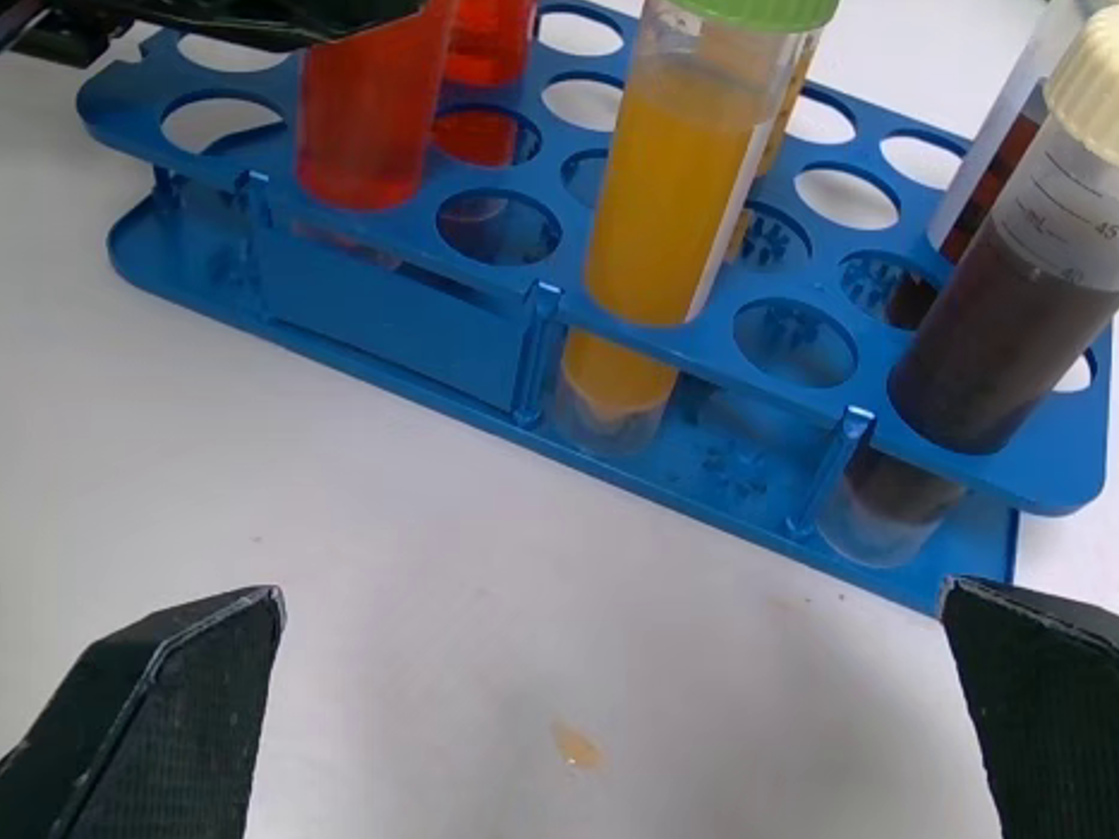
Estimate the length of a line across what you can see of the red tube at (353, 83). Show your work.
Physical span ≈ 2.8 cm
Opposite edges: (302, 73), (435, 100)
Apparent span = √((435 - 302)² + (100 - 73)²) = 136 px
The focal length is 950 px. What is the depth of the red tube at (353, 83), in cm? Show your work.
Distance from the camera = focal length · physical span / apparent span = 950 · 2.8 / 136 = 19.6 cm
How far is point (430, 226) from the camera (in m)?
0.210
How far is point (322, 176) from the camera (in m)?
0.205
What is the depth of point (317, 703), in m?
0.188
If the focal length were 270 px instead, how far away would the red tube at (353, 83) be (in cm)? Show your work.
Distance from the camera = focal length · physical span / apparent span = 270 · 2.8 / 136 = 5.6 cm
